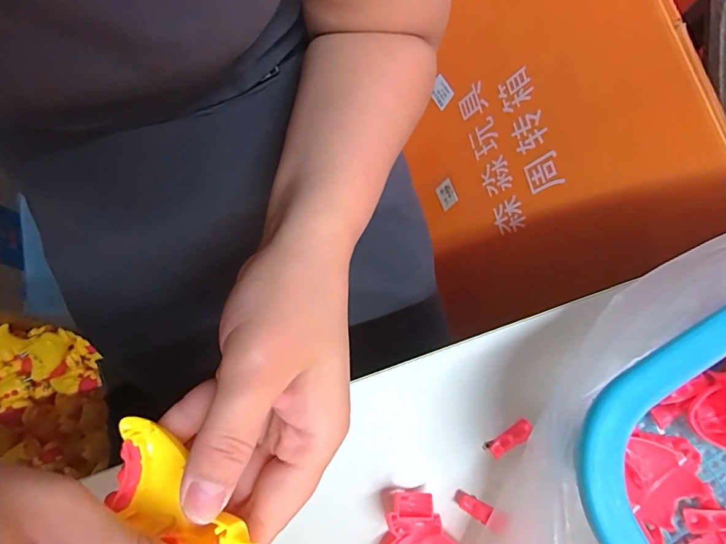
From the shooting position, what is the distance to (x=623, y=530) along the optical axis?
0.165 m

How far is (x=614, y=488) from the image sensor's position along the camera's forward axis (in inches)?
6.70

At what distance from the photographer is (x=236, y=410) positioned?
0.497 ft

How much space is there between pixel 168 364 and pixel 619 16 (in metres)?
0.693

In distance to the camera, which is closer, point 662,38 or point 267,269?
point 267,269

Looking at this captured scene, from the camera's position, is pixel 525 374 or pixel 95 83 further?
pixel 525 374

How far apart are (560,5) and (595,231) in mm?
330

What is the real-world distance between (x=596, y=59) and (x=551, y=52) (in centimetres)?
7.4

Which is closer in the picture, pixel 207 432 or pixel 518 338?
pixel 207 432

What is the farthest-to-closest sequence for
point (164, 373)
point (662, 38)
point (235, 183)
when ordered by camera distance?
point (662, 38)
point (164, 373)
point (235, 183)

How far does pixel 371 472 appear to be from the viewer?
25.3cm

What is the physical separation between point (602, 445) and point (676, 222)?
48.3 centimetres

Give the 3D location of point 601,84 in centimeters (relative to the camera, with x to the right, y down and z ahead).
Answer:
(32.3, -25.5, 58.4)

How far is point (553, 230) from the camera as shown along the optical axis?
2.153 feet

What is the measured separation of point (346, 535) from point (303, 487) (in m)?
0.094

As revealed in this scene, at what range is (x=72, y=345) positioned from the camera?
0.688 m

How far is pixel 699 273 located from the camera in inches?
9.78

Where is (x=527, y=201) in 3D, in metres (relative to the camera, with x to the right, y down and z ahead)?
(0.259, -0.110, 0.678)

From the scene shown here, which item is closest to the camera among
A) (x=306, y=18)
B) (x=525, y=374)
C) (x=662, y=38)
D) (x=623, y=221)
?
(x=525, y=374)

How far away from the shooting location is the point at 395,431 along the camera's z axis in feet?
0.869

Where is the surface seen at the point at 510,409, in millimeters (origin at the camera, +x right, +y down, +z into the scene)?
(90, 84, 263)

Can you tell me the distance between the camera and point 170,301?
1.311 feet

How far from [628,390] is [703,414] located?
111 mm
